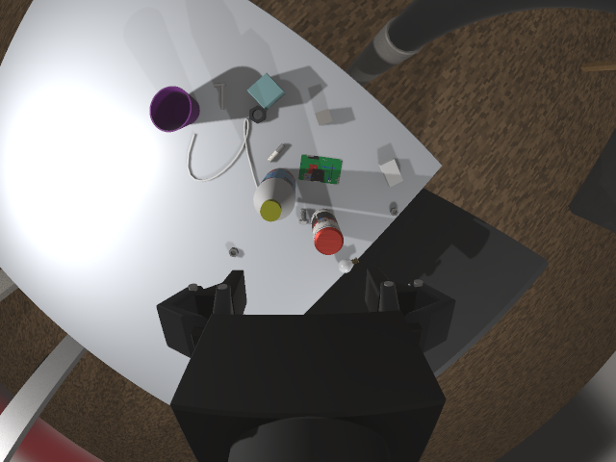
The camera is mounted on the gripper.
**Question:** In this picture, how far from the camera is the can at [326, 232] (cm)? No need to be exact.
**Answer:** 53 centimeters

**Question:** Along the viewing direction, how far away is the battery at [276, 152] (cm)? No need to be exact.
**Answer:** 60 centimeters

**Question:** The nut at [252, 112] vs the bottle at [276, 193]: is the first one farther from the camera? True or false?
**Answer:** true

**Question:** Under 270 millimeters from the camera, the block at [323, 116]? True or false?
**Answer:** false

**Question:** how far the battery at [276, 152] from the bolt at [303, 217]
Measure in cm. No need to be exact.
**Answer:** 15 centimeters

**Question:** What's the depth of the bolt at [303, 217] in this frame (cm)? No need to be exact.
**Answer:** 64 centimeters

